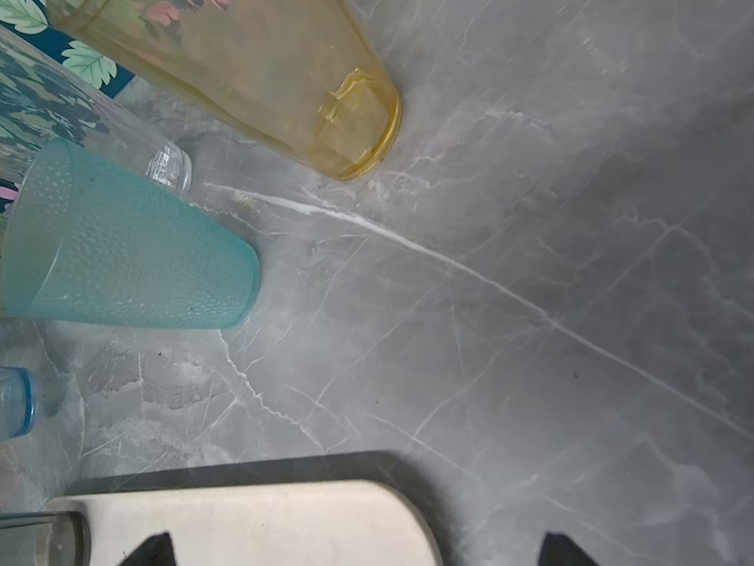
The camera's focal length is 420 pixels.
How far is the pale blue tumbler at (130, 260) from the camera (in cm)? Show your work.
Actual size: about 7.0 cm
Edges: (123, 325), (141, 178)
Apparent size = sqrt((141 - 123)^2 + (325 - 178)^2) = 148 px
Depth = focal length * actual size / apparent size = 420 * 7.0 / 148 = 19.9 cm
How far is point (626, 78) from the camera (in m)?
0.163
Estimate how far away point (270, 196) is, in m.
0.278
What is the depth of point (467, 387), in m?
0.179
